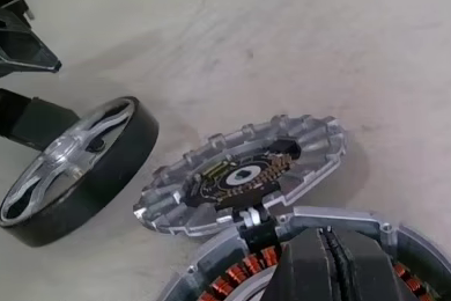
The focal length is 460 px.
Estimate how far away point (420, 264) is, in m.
0.120
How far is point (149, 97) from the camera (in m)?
0.257
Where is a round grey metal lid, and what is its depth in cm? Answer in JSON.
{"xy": [265, 163], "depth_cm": 16.9}
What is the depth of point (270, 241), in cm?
14.2
